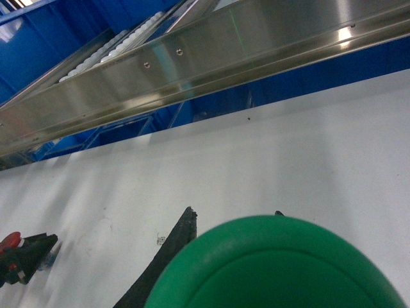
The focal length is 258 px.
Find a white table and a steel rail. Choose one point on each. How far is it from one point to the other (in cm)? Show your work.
White table: at (288, 160), depth ~ 34.7 cm
Steel rail: at (211, 54), depth ~ 33.9 cm
Gap in the image plane ~ 17.4 cm
Depth gap = 34.7 - 33.9 = 0.8 cm
Total distance = sqrt(gap in the image plane**2 + depth gap**2) = sqrt(17.4**2 + 0.8**2) = 17.4 cm
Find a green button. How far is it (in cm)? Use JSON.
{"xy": [269, 266], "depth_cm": 6.3}
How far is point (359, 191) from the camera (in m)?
0.281
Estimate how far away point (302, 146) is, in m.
0.350
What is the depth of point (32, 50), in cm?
72.1
